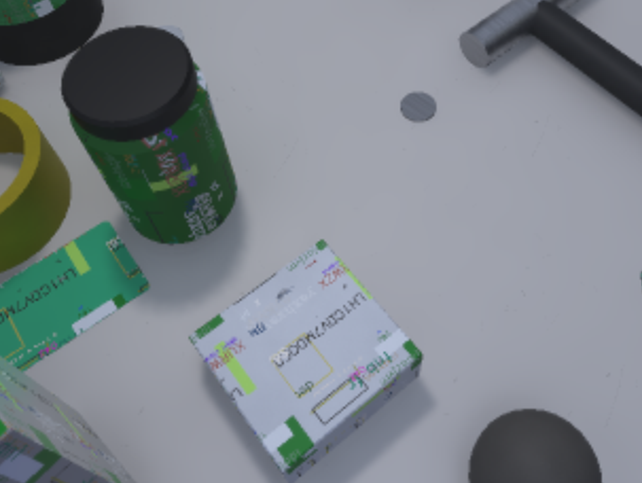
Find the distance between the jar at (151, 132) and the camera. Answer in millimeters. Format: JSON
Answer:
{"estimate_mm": 326}
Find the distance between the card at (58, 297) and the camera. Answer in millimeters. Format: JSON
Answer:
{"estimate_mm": 412}
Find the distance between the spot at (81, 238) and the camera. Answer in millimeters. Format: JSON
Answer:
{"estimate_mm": 428}
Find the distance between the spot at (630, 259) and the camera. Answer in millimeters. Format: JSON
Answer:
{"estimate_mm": 400}
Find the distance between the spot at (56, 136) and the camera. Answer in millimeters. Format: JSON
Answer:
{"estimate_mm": 462}
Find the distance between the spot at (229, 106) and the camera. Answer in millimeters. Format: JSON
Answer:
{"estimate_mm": 464}
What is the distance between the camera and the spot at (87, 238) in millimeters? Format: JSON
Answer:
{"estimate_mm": 427}
